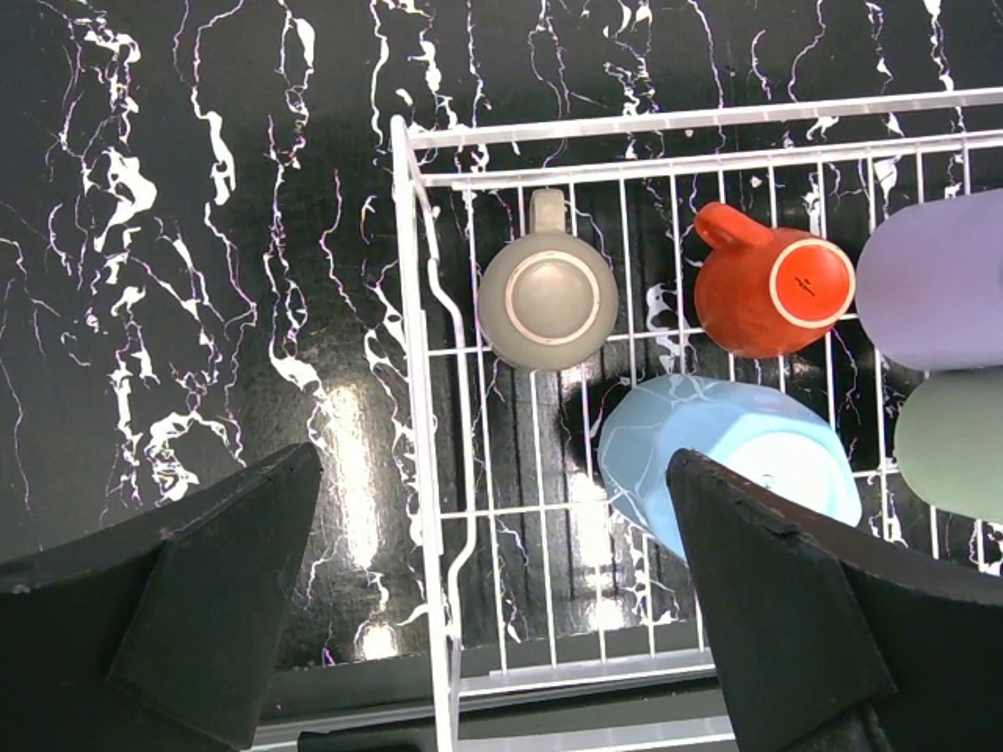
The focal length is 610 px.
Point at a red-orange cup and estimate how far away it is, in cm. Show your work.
Position in the image: (774, 289)
Opposite edges: (701, 270), (839, 316)
Span in the image = √((839 − 701)² + (316 − 270)²) = 145 px
Actual span ≈ 6.7 cm
Depth = focal length × actual span ÷ span in the image = 610 × 6.7 ÷ 145 = 28.2 cm
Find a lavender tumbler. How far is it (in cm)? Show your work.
Position in the image: (931, 262)
Opposite edges: (929, 204), (929, 370)
Span in the image = 370 − 204 = 166 px
Actual span ≈ 8.3 cm
Depth = focal length × actual span ÷ span in the image = 610 × 8.3 ÷ 166 = 30.5 cm
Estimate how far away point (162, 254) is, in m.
0.345
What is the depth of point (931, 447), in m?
0.300
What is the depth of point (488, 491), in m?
0.356
